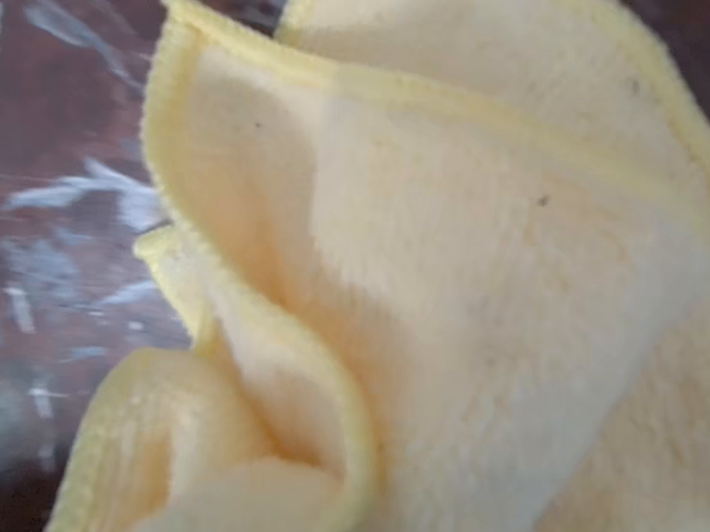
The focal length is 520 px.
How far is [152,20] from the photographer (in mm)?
102

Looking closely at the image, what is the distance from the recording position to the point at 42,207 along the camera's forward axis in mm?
121

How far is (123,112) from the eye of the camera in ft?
0.362

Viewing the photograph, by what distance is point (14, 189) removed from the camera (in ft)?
0.396

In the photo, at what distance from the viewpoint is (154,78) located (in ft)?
0.342

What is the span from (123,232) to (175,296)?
0.018 meters

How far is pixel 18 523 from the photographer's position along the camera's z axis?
16.0 cm

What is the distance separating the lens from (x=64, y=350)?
0.135 meters

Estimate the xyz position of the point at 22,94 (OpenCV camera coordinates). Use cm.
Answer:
(-6.8, -3.4, 11.2)

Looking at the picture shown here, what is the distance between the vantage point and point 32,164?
11.8 cm

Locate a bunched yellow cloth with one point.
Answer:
(439, 233)

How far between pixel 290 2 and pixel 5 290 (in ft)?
0.304

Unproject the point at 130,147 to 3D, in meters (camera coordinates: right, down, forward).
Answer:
(-0.047, -0.024, 0.113)
